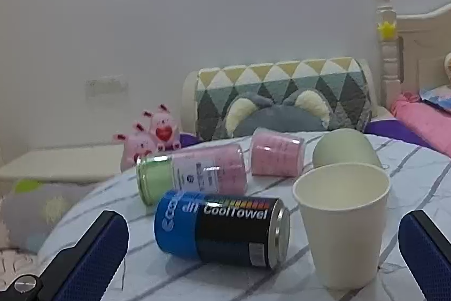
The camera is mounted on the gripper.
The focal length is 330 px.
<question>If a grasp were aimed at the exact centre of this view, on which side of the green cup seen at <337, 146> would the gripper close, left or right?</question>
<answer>Left.</answer>
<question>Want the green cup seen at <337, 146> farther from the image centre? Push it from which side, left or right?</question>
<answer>Left.</answer>
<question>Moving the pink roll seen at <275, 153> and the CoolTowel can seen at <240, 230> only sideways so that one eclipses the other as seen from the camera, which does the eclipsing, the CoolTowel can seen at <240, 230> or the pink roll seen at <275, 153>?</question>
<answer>The CoolTowel can.</answer>
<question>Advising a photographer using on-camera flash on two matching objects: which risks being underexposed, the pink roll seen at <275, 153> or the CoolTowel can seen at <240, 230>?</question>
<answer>The pink roll.</answer>
